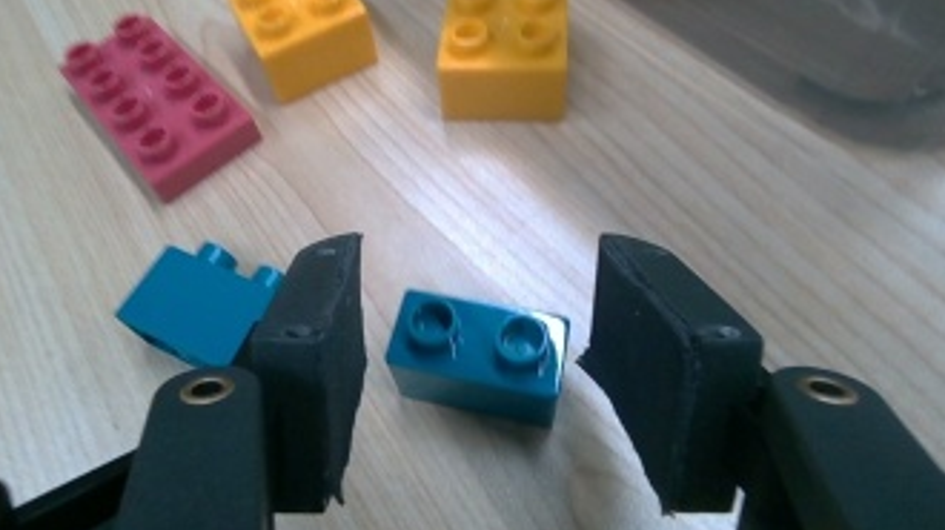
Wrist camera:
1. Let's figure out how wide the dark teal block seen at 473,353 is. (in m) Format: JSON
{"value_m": 0.02}
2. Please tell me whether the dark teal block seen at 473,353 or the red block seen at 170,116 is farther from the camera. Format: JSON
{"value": "red block"}
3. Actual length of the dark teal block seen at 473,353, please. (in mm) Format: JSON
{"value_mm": 31}
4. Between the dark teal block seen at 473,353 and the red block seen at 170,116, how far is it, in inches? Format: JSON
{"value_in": 4}
